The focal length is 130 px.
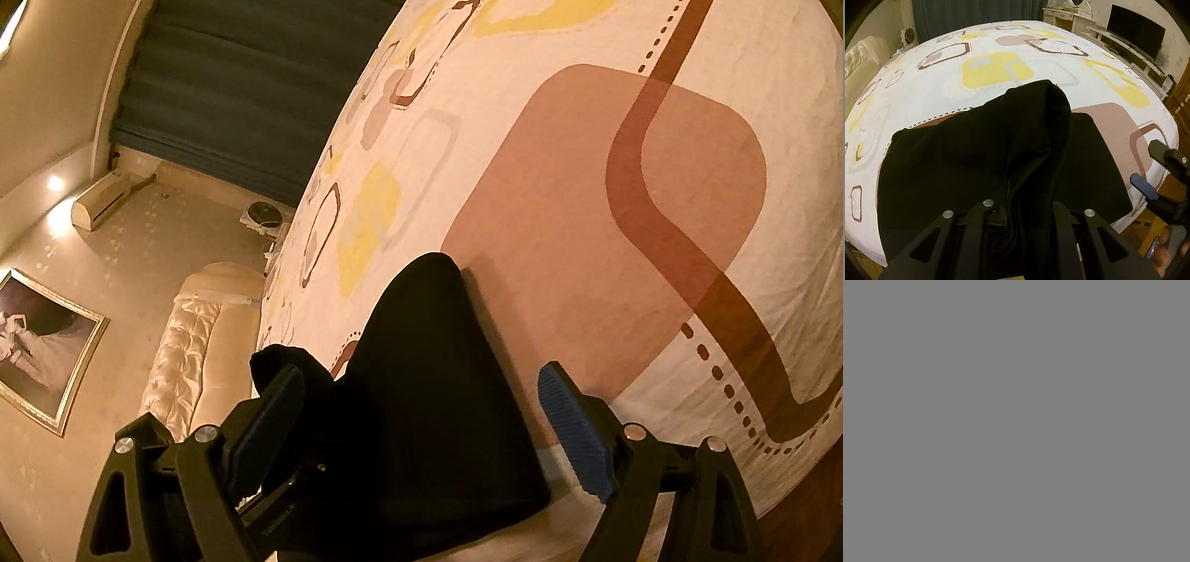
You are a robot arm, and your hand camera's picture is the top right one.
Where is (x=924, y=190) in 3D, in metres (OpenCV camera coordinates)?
(-0.107, 0.053, 0.115)

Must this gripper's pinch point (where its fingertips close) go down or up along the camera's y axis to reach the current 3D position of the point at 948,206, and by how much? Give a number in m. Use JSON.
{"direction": "down", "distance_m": 0.029}

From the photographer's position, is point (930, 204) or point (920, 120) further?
point (920, 120)

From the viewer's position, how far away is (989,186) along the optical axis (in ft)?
0.386

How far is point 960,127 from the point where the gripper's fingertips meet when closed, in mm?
85

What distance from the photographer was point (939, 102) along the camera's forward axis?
0.754 ft

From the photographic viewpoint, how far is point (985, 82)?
260 millimetres

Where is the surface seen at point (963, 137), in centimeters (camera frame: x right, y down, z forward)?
(-5.9, -0.7, 13.3)

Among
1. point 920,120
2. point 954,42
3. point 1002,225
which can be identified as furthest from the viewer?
point 954,42

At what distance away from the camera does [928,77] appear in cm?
30.0

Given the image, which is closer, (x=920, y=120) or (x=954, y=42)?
(x=920, y=120)

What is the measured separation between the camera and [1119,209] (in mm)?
111

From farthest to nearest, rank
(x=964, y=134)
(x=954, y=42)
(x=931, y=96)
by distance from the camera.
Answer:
(x=954, y=42) > (x=931, y=96) > (x=964, y=134)

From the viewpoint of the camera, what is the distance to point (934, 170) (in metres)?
0.128

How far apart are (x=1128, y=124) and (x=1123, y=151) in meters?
0.081

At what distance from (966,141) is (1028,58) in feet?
1.069

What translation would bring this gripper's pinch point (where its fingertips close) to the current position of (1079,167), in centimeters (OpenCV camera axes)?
(6.8, -0.8, 0.5)

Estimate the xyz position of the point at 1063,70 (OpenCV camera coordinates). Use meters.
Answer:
(0.118, -0.193, 0.296)

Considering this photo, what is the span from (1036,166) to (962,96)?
0.721ft

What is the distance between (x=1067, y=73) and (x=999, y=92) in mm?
188

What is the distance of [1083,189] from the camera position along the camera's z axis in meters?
0.122

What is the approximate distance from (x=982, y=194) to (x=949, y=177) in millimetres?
44

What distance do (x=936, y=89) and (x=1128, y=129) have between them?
1.458 feet

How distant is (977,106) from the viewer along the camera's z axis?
220mm

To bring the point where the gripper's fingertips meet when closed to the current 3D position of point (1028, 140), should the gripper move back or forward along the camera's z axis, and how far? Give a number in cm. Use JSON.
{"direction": "back", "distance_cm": 2.9}

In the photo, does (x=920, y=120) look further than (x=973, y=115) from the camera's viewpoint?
Yes

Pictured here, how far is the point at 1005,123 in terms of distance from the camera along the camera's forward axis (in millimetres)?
120
